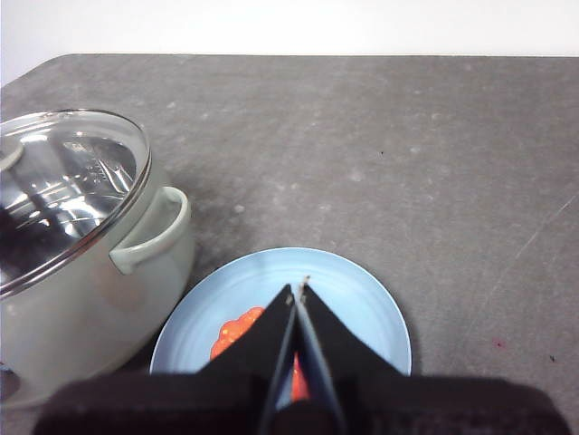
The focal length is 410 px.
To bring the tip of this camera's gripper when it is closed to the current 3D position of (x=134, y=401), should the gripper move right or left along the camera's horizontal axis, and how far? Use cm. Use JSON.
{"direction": "left", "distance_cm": 2.1}

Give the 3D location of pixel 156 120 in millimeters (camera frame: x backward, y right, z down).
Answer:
(-650, -224, -153)

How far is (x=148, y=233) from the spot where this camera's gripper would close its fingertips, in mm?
203

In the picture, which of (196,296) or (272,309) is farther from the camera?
(196,296)

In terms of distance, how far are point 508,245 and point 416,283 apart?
0.099 metres

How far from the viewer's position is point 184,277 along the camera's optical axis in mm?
360

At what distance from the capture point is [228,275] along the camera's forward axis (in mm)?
380

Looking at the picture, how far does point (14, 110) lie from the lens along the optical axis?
74.9 cm

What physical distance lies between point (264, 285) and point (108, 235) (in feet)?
0.507

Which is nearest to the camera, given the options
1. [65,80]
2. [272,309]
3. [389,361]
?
[272,309]

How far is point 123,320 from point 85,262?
0.063 metres

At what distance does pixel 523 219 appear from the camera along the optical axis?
1.334ft

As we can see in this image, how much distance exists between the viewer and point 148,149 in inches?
13.03

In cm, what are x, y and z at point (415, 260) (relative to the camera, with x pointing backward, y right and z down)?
(-38.9, 11.3, 4.2)

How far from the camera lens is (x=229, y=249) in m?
0.430

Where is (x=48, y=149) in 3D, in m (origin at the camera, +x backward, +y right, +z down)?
(-0.404, -0.245, -0.066)

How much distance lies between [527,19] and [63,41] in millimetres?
924

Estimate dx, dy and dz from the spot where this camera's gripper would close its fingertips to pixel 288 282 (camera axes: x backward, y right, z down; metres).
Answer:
(-0.249, -0.008, 0.036)

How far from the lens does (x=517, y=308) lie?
340 millimetres

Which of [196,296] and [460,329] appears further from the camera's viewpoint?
[196,296]

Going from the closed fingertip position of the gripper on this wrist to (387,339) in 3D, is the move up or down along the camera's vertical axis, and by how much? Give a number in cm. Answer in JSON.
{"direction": "down", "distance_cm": 7.3}

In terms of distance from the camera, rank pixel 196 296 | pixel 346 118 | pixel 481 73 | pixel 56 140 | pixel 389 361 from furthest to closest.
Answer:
pixel 481 73 → pixel 346 118 → pixel 56 140 → pixel 196 296 → pixel 389 361

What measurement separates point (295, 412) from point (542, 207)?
41.8 cm

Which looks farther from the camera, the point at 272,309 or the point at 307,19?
the point at 307,19

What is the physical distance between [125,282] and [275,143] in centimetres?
31.9

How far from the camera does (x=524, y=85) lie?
585 mm

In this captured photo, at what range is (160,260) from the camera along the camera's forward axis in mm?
318
